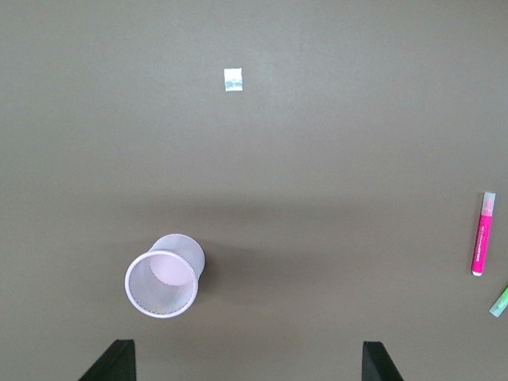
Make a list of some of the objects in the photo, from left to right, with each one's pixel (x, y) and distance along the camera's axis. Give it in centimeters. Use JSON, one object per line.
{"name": "white cup", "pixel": [163, 282], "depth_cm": 57.9}
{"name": "small white sticker", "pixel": [232, 77], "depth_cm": 53.4}
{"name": "pink marker", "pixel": [485, 224], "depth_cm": 58.6}

